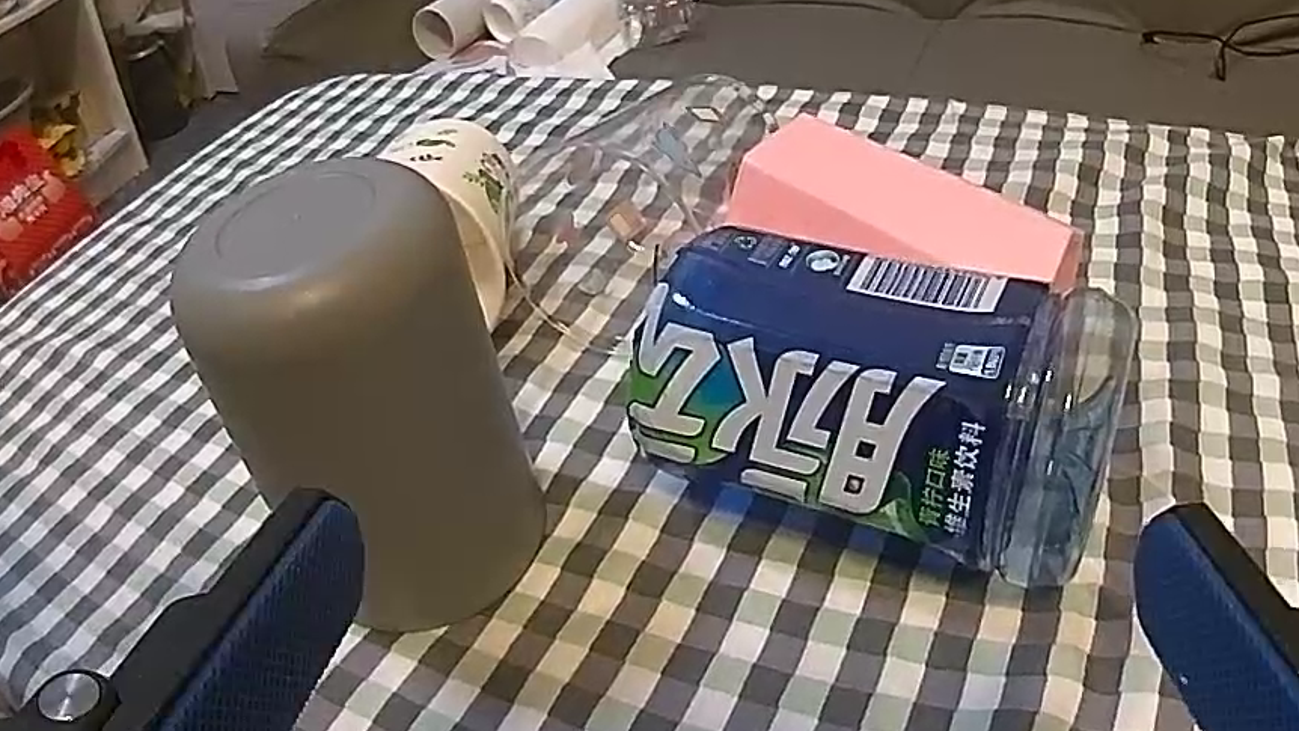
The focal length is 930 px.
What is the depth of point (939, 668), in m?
0.19
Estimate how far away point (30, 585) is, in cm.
21.0
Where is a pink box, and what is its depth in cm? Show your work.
Position in the image: (903, 208)
Edges: (740, 164), (1080, 236)
Apparent size = sqrt((1080 - 740)^2 + (236 - 164)^2) = 348 px
Real size: about 10.0 cm
Distance from the camera = focal length * real size / apparent size = 930 * 10.0 / 348 = 26.7 cm
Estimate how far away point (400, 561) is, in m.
0.20
